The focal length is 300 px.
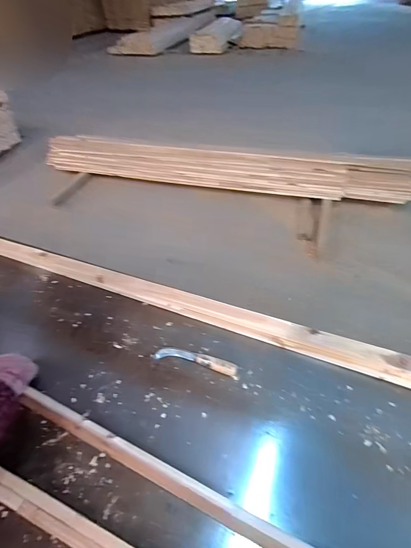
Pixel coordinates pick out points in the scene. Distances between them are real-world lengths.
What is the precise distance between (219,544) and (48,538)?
26.7 cm

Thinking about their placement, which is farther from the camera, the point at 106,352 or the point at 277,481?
the point at 106,352

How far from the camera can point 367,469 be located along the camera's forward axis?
1.691 ft

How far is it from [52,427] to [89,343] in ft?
0.618

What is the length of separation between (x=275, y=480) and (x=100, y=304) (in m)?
0.555

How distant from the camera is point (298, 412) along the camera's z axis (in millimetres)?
589

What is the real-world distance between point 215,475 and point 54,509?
0.259 meters

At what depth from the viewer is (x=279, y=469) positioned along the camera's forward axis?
0.525m

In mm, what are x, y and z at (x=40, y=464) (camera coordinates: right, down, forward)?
(-292, 339, 532)

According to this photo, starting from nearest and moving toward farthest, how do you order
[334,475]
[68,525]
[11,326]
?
1. [68,525]
2. [334,475]
3. [11,326]

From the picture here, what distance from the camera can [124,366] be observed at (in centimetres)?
66.9

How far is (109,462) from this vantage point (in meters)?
0.538

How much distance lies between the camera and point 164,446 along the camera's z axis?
552mm

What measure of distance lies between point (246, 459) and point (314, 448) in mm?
125

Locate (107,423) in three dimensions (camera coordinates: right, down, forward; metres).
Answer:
(-0.190, 0.291, 0.582)

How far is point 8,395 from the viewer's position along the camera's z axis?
1.691ft

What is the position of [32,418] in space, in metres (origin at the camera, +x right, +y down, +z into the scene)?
(-0.342, 0.285, 0.593)

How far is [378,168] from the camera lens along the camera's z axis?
228.7 centimetres

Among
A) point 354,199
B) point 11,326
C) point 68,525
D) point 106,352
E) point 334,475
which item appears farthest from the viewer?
point 354,199

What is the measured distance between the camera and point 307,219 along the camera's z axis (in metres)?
2.175

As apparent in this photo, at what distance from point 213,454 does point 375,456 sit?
0.935 ft

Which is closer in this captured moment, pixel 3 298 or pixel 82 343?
pixel 82 343
